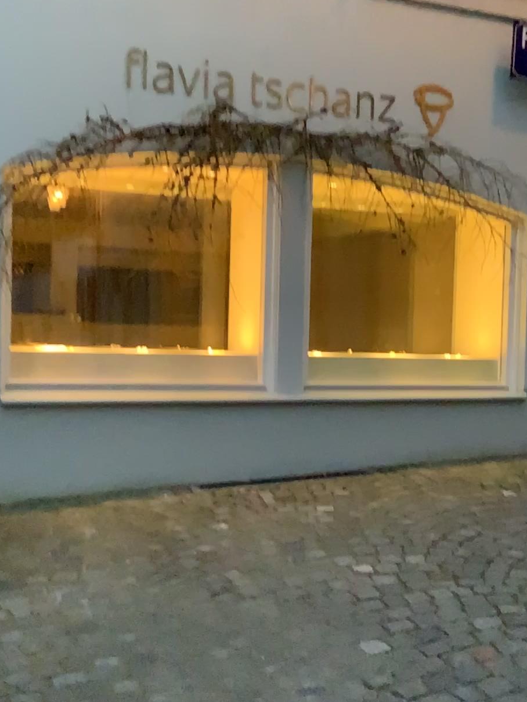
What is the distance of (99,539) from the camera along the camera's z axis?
3991mm

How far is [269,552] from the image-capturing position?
12.6 ft

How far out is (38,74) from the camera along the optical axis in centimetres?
469

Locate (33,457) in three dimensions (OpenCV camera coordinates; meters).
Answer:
(-1.18, 0.55, 4.76)

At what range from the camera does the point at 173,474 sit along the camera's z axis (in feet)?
16.1

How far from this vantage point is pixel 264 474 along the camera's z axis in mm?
4986

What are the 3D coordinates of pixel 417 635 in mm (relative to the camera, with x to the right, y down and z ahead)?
(504, 933, 3025)

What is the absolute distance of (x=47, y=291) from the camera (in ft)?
16.2

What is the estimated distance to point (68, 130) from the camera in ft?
15.6

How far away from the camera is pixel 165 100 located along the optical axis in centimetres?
490

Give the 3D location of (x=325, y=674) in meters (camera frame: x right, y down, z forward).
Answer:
(0.19, 0.97, 2.76)

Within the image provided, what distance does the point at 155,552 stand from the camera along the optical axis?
3833 millimetres
